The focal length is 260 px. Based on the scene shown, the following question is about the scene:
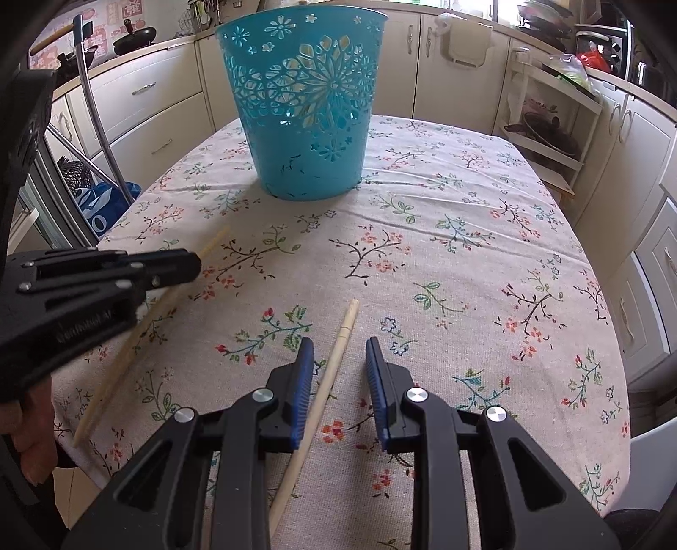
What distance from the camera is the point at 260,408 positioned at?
0.070 metres

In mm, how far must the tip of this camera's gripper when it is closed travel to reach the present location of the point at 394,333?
31

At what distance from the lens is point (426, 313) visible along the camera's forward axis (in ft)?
0.473

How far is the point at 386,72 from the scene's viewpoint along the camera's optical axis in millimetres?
822

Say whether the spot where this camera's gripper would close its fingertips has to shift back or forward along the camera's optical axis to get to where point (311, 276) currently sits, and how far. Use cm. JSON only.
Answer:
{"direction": "forward", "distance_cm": 3.4}

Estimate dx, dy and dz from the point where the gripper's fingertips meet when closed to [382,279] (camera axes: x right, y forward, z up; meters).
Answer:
(0.025, 0.032, 0.039)

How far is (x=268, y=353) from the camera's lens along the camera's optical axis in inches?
5.13

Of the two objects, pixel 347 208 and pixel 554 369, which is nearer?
pixel 554 369

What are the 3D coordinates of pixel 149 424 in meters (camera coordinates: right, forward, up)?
(-0.104, 0.097, -0.077)

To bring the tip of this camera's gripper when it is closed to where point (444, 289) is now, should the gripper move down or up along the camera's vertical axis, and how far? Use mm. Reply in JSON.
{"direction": "up", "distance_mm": 33}

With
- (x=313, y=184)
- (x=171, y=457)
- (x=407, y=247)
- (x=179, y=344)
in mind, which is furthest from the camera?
(x=313, y=184)

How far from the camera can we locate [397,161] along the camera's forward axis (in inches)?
10.22

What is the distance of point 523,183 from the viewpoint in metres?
0.242

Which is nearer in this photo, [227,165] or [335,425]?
[335,425]

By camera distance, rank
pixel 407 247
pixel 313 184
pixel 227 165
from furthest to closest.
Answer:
pixel 227 165 → pixel 313 184 → pixel 407 247

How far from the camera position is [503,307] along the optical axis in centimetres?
14.3

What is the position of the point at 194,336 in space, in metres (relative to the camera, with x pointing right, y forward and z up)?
(-0.086, 0.135, -0.031)

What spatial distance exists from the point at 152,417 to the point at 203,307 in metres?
0.076

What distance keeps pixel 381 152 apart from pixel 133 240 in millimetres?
283

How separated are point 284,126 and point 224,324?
13.8cm

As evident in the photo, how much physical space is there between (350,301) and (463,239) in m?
0.105

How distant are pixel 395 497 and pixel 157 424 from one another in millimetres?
124

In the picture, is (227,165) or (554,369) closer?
(554,369)

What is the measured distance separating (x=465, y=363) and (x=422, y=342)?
0.027 metres

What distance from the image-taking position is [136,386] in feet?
0.362

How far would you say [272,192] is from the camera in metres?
0.217

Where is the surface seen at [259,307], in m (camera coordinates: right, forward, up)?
(-0.048, 0.149, -0.014)
